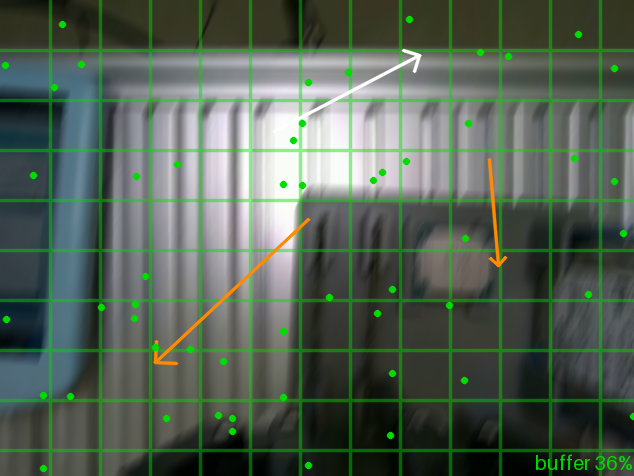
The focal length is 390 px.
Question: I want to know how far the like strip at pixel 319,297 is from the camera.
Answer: 0.27 meters

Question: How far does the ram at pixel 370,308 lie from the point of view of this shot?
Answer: 0.27 meters

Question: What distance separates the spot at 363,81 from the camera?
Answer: 0.28 meters

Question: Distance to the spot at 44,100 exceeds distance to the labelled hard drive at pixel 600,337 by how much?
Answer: 0.04 meters

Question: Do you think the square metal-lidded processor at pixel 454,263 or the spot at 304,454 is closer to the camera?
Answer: the spot at 304,454

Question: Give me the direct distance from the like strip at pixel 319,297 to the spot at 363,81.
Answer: 0.16 meters

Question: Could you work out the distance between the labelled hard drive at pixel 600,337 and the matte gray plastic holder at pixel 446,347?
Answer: 0.09 meters

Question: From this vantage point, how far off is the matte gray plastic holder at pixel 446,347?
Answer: 0.27 meters

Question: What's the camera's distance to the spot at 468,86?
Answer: 0.28 meters

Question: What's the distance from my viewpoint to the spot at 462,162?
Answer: 0.28 meters

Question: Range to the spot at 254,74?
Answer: 0.28 meters

